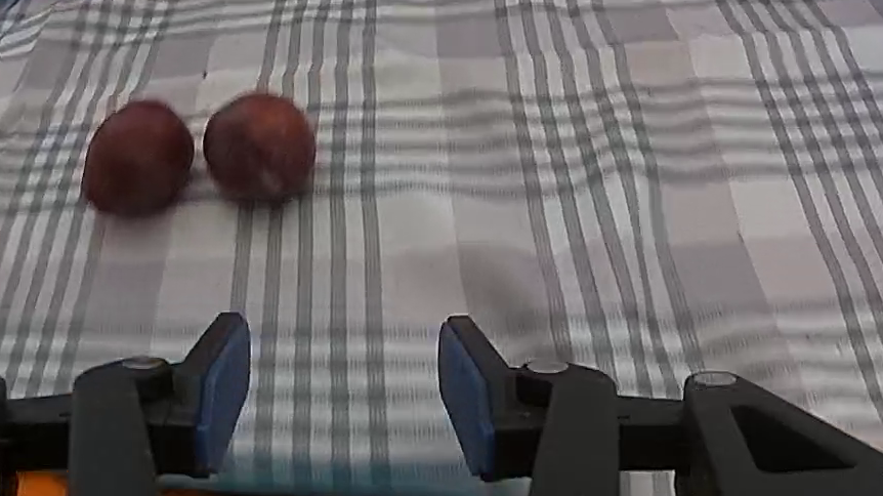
Question: If we moved the plum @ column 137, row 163 instead of the camera, which way sideways would it need to go to be horizontally centred in the photo?
Answer: Right

Question: Is a finger opening of 9 centimetres wide enough for the plum? Write 1 for yes and 0 for no.
Answer: 1

